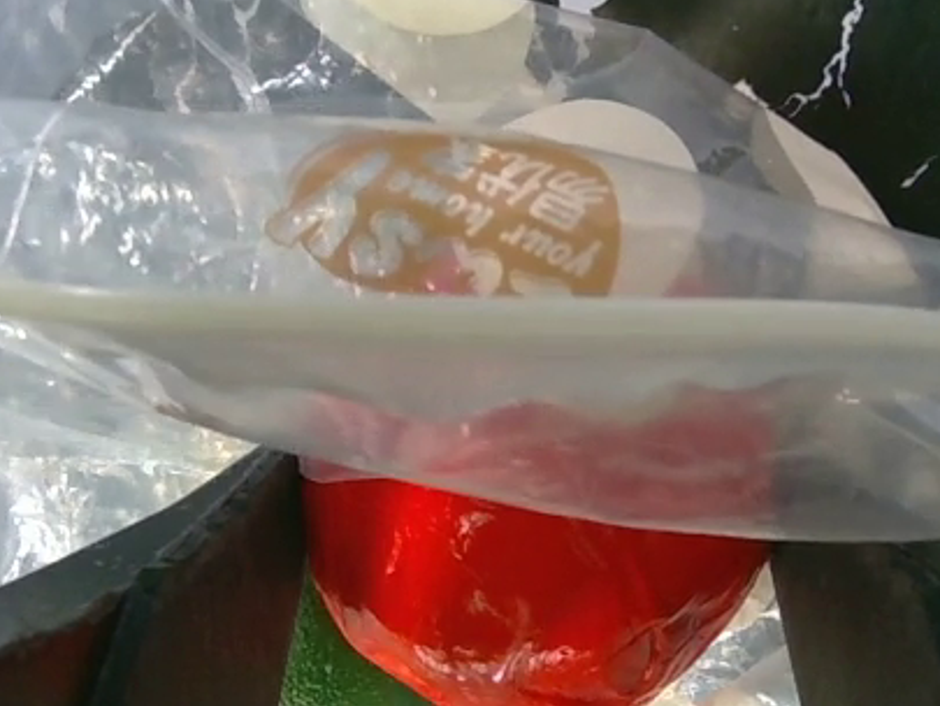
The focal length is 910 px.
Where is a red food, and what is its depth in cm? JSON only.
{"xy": [539, 625], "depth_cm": 11.3}
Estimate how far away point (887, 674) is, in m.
0.10
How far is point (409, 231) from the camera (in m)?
0.10
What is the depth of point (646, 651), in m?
0.12
